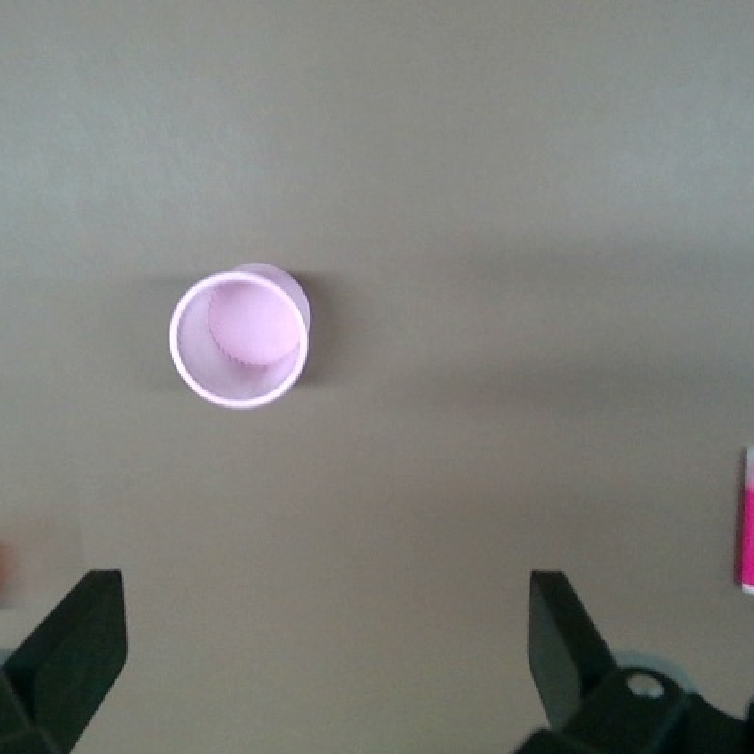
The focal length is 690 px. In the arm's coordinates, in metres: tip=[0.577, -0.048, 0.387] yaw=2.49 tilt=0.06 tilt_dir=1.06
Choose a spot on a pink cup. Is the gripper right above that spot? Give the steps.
Pink cup: at (238, 336)
Spot straight below the gripper: (354, 360)
Offset right in the picture ≈ -0.090 m
Offset up in the picture ≈ 0.023 m
Picture right, in the arm's axes = (cos(yaw), sin(yaw)) = (cos(2.49), sin(2.49)) = (-0.795, 0.606)
Picture up, in the arm's axes = (-sin(yaw), cos(yaw)) = (-0.606, -0.795)
Move = offset right × picture right + offset up × picture up = -0.090 × (-0.795, 0.606) + 0.023 × (-0.606, -0.795) = (0.058, -0.073) m
New position = tip + move = (0.577, -0.048) + (0.058, -0.073) = (0.635, -0.121) m
Distance to move = √(0.058² + (-0.073)²) = 0.093 m
Lined up (within 0.02 m)? 0.093 ≥ 0.02, so no
